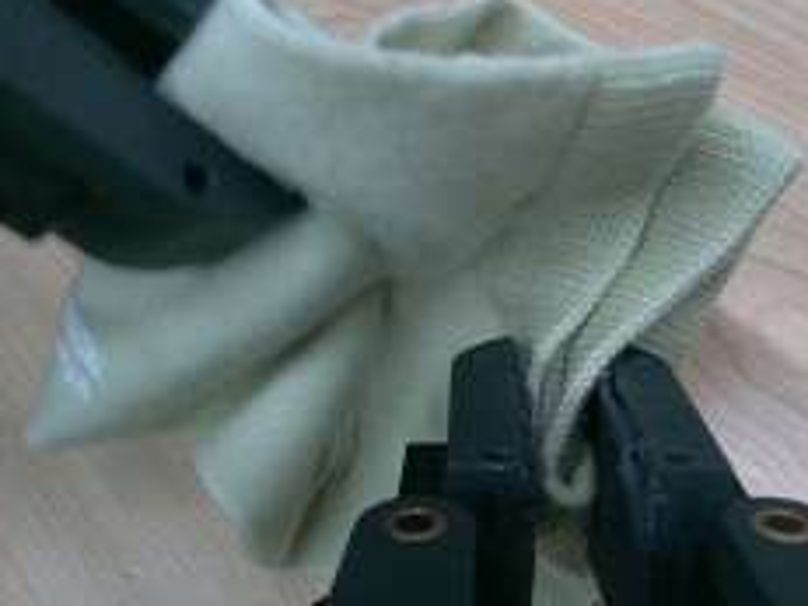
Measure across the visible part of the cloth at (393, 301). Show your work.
Physical span: about 8.4 cm
Edge pixels: (269, 560), (534, 8)
Apparent span = sqrt((534 - 269)^2 + (560 - 8)^2) = 612 px
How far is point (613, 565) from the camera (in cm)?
7.5
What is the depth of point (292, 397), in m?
0.103
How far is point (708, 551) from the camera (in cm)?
6.5
